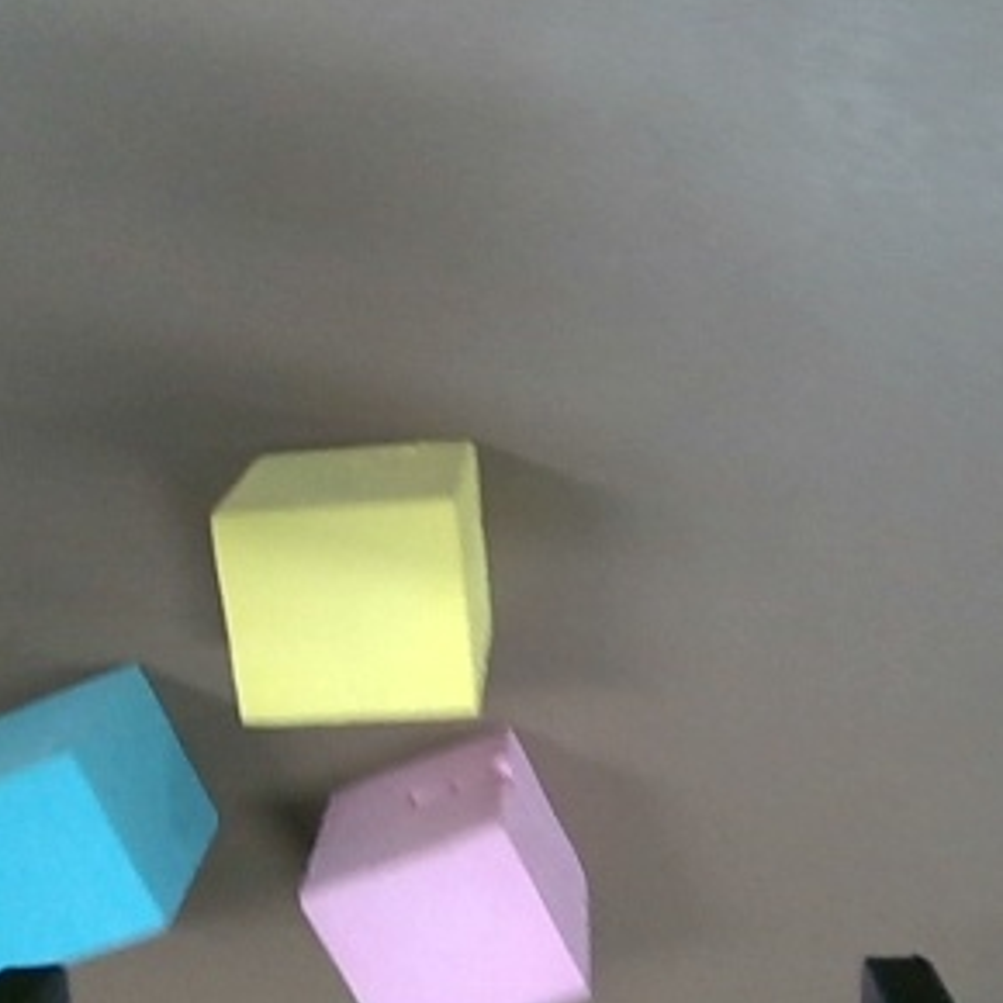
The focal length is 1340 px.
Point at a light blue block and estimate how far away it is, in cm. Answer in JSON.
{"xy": [53, 838], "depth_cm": 35.9}
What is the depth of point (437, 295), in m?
0.374
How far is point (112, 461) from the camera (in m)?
0.390
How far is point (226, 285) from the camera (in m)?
0.375
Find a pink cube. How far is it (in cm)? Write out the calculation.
Location: (447, 890)
Opposite edges: (323, 942), (574, 854)
Size in pixels = sqrt((574 - 323)^2 + (942 - 854)^2) = 266 px
Physical size ≈ 7.8 cm
Depth = focal length * physical size / size in pixels = 1340 * 7.8 / 266 = 39.3 cm
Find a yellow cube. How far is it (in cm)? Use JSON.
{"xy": [347, 551], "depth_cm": 33.2}
